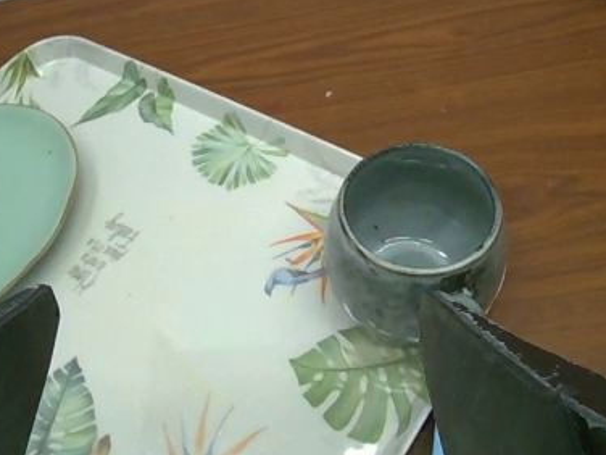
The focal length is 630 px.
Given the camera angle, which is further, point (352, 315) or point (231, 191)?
point (231, 191)

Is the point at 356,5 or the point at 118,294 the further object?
the point at 356,5

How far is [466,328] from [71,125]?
0.448 m

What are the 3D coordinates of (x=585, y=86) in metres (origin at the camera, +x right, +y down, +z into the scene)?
(0.206, -0.103, 0.465)

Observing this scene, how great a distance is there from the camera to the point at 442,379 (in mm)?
133

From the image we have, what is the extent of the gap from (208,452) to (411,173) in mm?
189

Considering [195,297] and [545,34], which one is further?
[545,34]

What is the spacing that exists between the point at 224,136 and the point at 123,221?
0.327 feet

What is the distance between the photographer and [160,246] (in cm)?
42.1

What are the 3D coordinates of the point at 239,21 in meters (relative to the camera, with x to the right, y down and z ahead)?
(-0.057, -0.184, 0.554)

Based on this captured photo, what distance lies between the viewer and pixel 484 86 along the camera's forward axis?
476 millimetres

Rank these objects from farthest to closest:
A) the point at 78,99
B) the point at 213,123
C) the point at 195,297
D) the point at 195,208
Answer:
the point at 78,99, the point at 213,123, the point at 195,208, the point at 195,297

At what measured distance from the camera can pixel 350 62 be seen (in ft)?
1.667

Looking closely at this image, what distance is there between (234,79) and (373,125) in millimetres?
125

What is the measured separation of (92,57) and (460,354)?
1.638 ft

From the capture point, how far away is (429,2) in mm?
537

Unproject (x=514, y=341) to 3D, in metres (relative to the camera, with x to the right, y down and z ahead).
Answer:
(0.037, 0.020, 0.114)

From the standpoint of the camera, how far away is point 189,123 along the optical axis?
0.482 metres

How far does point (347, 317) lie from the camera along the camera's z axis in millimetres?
379

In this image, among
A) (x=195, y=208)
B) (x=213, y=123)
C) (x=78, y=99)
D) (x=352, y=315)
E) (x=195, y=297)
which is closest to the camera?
(x=352, y=315)

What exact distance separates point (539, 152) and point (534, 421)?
37.7cm

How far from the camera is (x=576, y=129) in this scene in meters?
0.443

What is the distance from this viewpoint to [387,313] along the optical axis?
12.54 inches
